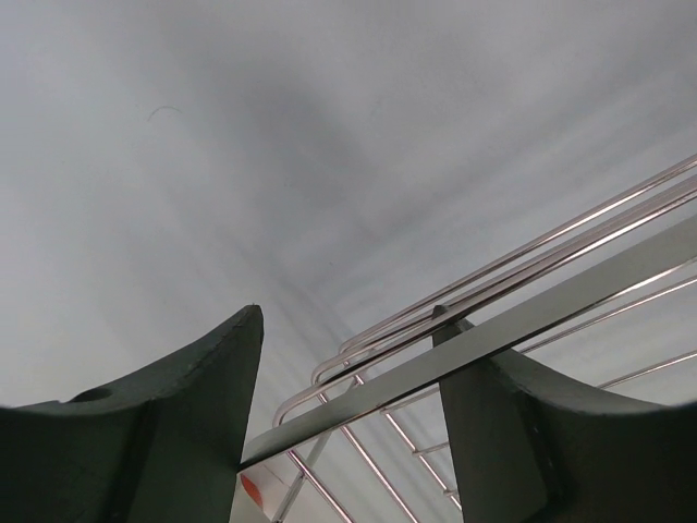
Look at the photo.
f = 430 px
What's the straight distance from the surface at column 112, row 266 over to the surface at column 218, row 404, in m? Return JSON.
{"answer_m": 0.196}
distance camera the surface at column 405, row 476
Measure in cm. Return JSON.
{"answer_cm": 25.4}
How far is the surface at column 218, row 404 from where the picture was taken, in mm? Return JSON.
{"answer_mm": 96}
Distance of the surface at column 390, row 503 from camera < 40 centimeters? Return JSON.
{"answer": true}
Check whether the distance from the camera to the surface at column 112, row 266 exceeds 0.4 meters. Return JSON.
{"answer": false}
